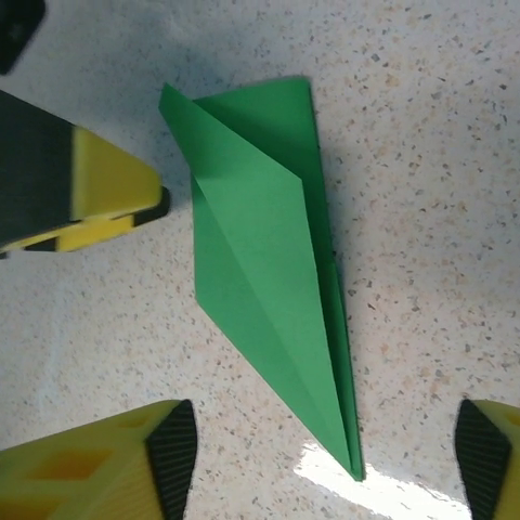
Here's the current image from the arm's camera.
* **L/R of the dart at (264, 282) w.r.t. gripper:** left
* **camera depth of the dart at (264, 282):** 201mm
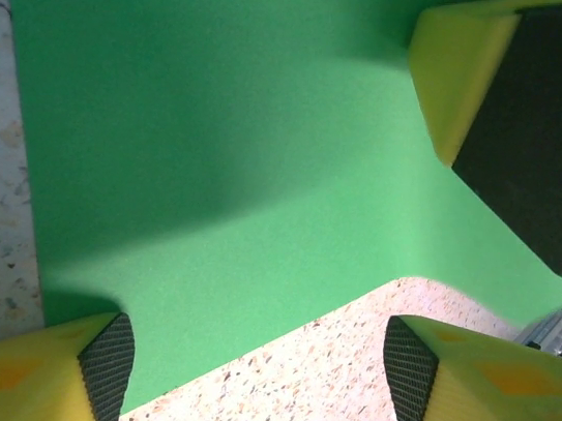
* **camera depth of the paper at (231, 145):** 95mm
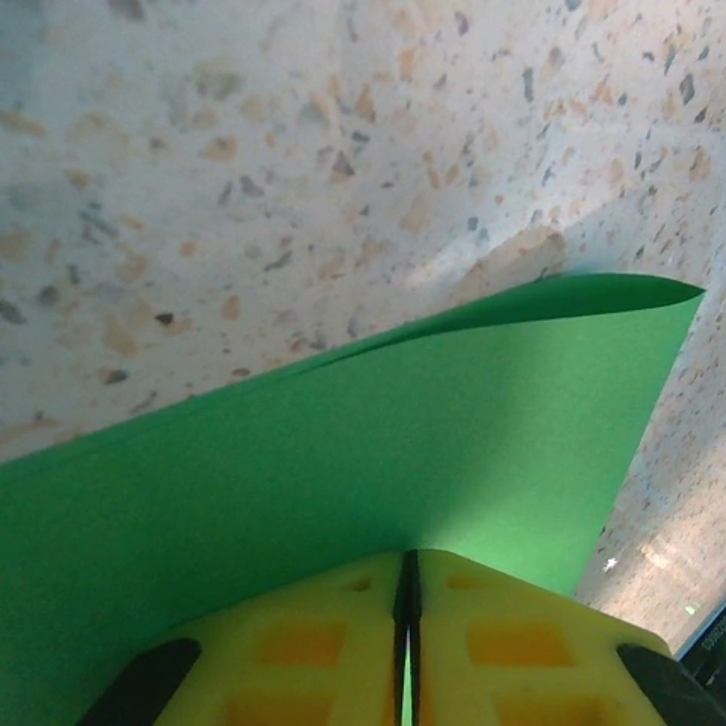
* **camera depth of the sheet at (369, 456):** 73mm
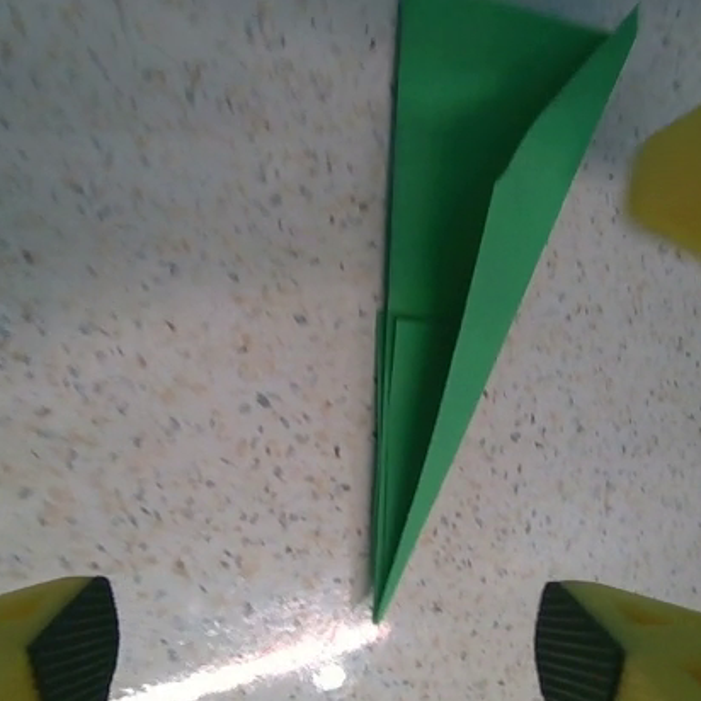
* **camera depth of the paper plane at (450, 286):** 215mm
